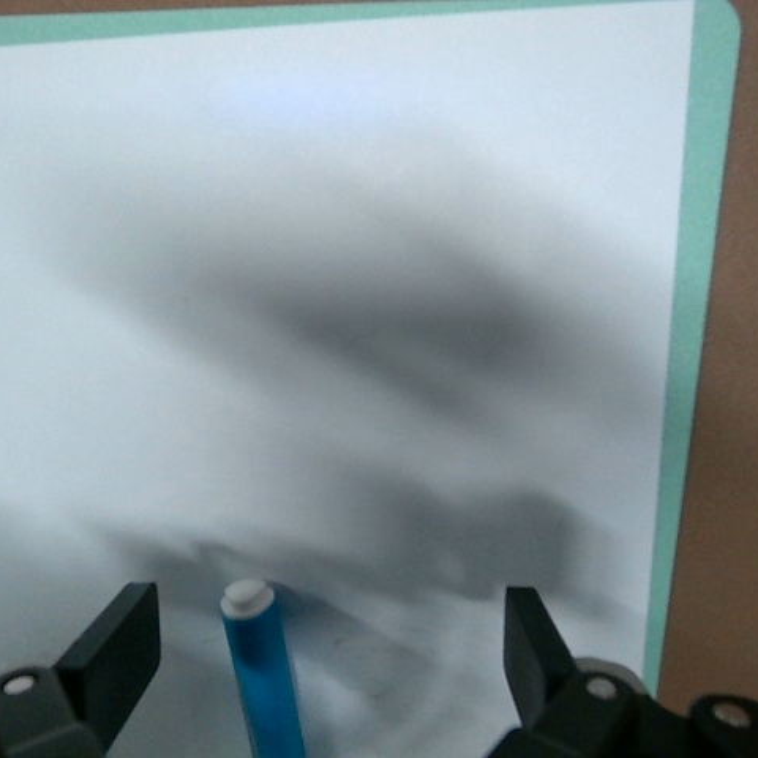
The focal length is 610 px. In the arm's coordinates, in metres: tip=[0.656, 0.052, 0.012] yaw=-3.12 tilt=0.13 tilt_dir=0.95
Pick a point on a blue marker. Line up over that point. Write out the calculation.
Blue marker: at (253, 624)
Spot straight below the gripper: (344, 577)
Offset right in the picture ≈ -0.024 m
Offset up in the picture ≈ -0.007 m
Picture right, in the arm's axes = (cos(yaw), sin(yaw)) = (cos(-3.12), sin(-3.12)) = (-1.000, -0.022)
Picture up, in the arm's axes = (-sin(yaw), cos(yaw)) = (0.022, -1.000)
Move = offset right · picture right + offset up · picture up = -0.024 · (-1.000, -0.022) + (-0.007) · (0.022, -1.000) = (0.024, 0.008) m
Goal = tip + move = (0.656, 0.052) + (0.024, 0.008) = (0.680, 0.060) m
Length of the move = √(0.024² + 0.008²) = 0.025 m
Lined up before the move (within 0.02 m)? 0.025 ≥ 0.02, so no
